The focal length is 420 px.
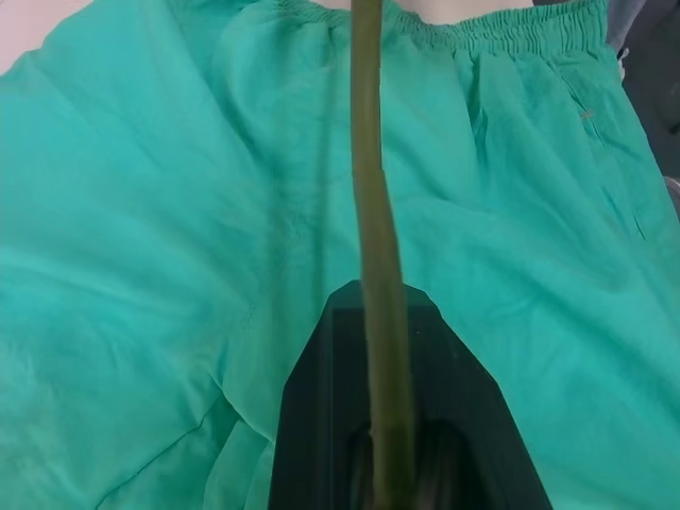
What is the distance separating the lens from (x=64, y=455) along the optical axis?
0.470 ft

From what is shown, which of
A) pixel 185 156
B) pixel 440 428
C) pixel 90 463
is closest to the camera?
pixel 440 428

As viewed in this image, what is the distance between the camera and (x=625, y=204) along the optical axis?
192mm

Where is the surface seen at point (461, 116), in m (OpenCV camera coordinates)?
(0.056, -0.067, 0.196)

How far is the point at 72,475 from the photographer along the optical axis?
141mm

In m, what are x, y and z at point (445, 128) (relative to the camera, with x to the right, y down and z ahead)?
(0.047, -0.060, 0.191)

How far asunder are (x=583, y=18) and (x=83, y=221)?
28.8cm

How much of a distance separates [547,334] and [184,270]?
0.472 ft

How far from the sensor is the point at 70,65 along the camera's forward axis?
235 mm

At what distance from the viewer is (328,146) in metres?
0.189

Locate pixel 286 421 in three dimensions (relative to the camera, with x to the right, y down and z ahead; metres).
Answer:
(-0.008, 0.024, 0.062)

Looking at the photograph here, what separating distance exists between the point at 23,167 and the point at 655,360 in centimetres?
28.6

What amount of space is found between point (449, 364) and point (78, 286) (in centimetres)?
15.7

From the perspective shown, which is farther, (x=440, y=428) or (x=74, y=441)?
(x=74, y=441)

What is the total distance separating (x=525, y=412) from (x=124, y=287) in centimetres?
15.9

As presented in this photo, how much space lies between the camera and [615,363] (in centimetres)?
15.5

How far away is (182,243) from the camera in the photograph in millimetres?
173

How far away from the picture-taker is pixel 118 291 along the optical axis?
0.165 m

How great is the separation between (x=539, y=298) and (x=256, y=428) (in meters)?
0.115

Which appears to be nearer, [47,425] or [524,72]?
[47,425]

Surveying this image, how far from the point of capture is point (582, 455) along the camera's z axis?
0.146 meters

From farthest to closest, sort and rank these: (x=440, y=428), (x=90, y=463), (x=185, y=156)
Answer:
(x=185, y=156), (x=90, y=463), (x=440, y=428)

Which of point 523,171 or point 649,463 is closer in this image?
point 649,463
